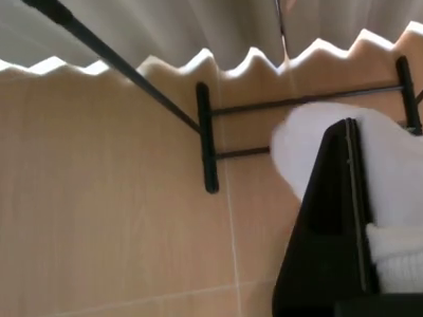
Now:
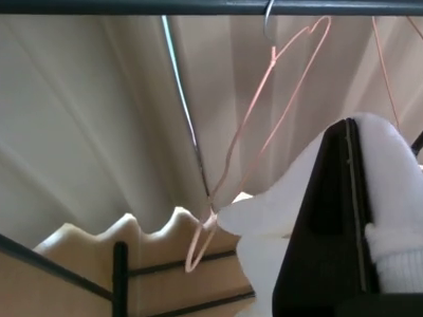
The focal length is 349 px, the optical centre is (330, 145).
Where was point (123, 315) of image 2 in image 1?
[210, 149]
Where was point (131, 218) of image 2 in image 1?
[209, 54]
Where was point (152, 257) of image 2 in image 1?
[231, 96]
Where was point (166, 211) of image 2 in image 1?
[241, 51]
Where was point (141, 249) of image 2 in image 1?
[220, 87]
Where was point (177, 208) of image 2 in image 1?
[251, 49]
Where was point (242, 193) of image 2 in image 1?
[319, 40]
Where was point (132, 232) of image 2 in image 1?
[210, 69]
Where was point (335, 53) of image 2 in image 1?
out of view
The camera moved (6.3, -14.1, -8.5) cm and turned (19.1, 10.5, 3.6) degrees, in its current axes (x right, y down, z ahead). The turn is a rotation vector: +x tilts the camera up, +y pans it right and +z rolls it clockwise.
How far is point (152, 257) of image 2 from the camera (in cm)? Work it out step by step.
Match in image 1: (231, 96)
Lens distortion: small
Corrected for the turn = (231, 96) rotated by (-19.1, -10.5, -3.6) degrees = (156, 224)
Disparity in y = 224 - 257 = -33 px
Pixels from centre = 224 - 145 = 79 px
Depth = (focal length × move down - pixels from centre × move ahead) / disparity = (349 × (-14.1) - 79 × (-8.5)) / (-33) = (-4920.9 - (-671.5)) / (-33) = -4249.4 / (-33) = 128.8 cm
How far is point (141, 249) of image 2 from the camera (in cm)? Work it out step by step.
Match in image 1: (220, 87)
Lens distortion: small
Corrected for the turn = (220, 87) rotated by (-19.1, -10.5, -3.6) degrees = (143, 215)
Disparity in y = 215 - 249 = -34 px
Pixels from centre = 215 - 145 = 70 px
Depth = (focal length × move down - pixels from centre × move ahead) / disparity = (349 × (-14.1) - 70 × (-8.5)) / (-34) = (-4920.9 - (-595)) / (-34) = -4325.9 / (-34) = 127.2 cm
